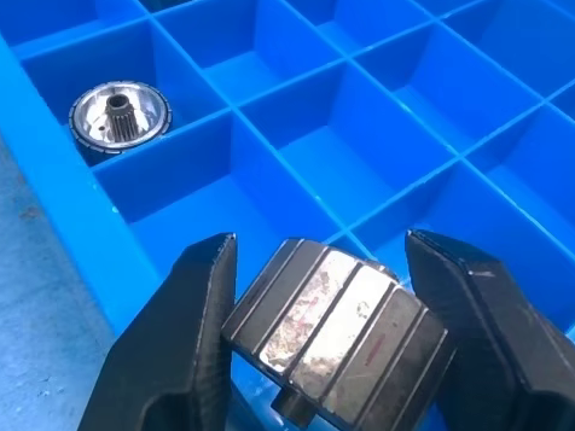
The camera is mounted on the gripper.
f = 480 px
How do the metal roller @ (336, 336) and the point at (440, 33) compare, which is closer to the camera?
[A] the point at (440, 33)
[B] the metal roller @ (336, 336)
B
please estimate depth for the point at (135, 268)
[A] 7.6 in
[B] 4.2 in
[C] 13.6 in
B
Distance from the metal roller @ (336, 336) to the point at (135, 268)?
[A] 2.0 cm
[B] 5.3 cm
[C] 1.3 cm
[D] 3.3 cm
B
